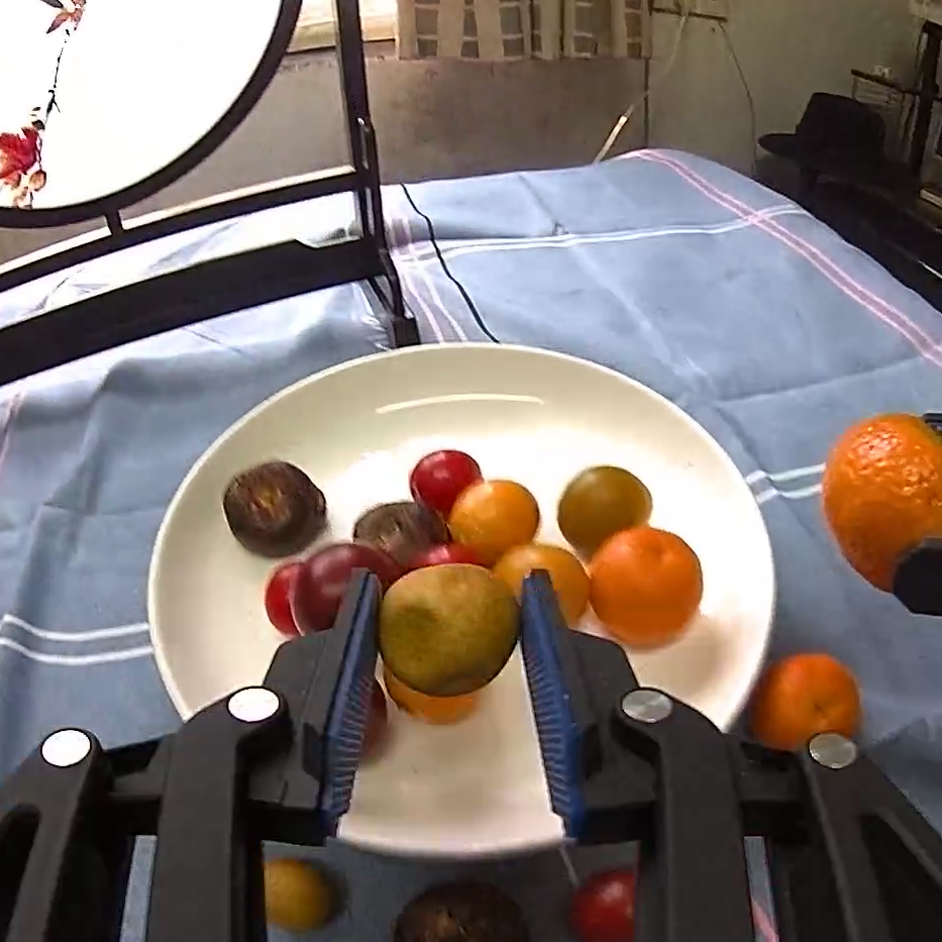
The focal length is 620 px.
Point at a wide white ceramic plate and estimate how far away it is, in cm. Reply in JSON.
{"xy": [458, 790], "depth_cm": 18.8}
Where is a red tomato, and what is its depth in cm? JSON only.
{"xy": [442, 476], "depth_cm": 26.9}
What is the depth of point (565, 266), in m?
0.480
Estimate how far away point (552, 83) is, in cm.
100.8
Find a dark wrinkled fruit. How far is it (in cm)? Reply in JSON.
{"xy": [274, 507], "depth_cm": 26.1}
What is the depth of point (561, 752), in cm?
7.5
